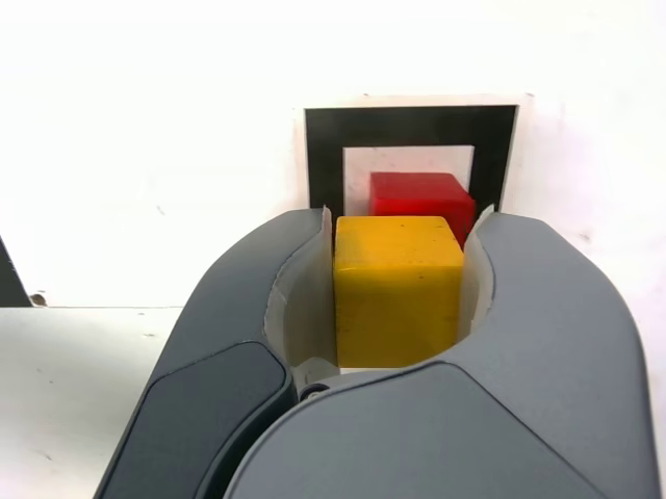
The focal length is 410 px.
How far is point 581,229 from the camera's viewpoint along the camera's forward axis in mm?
209

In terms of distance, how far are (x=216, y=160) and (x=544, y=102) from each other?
155 millimetres

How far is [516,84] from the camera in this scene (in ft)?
0.587

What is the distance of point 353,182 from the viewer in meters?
0.201

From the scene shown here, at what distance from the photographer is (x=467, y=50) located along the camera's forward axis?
0.568 feet

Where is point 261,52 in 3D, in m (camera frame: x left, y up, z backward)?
(0.030, 0.086, -0.175)

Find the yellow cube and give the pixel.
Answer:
(396, 289)

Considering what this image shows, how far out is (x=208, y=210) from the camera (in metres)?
0.210

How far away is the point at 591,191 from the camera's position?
0.657 feet

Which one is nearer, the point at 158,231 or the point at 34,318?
the point at 158,231

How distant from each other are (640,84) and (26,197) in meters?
0.299

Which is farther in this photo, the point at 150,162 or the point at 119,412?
the point at 119,412

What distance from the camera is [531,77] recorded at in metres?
0.177

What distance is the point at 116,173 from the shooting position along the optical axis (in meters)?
0.201

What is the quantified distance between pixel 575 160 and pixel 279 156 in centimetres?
14.3

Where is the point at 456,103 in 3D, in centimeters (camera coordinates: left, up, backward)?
(-5.7, 6.7, -18.3)

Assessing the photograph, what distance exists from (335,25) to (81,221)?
0.533 ft

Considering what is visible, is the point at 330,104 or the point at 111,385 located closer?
the point at 330,104
